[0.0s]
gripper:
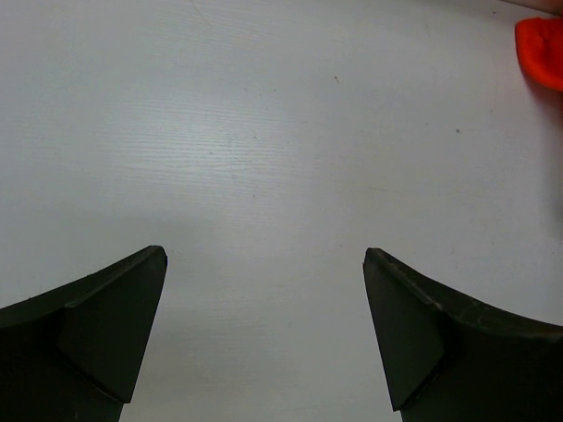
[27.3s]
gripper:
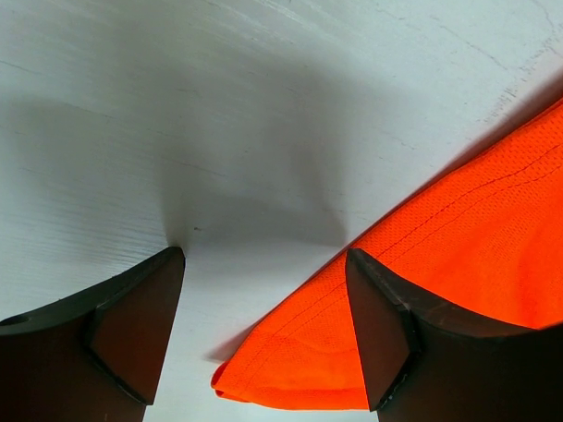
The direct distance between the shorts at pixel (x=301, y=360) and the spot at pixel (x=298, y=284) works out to 6.7 centimeters.
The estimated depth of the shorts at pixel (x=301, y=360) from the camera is 21.6 centimeters.
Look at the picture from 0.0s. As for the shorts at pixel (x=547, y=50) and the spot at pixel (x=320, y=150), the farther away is the shorts at pixel (x=547, y=50).
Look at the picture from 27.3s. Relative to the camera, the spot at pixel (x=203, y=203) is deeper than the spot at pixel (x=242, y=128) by 2.0 centimeters.
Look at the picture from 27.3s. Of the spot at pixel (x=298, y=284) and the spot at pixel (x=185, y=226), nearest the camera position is the spot at pixel (x=185, y=226).
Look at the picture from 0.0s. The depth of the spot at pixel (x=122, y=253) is 40.6 centimeters.
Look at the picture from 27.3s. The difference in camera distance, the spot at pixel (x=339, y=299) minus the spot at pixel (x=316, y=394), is -7.6 centimeters.
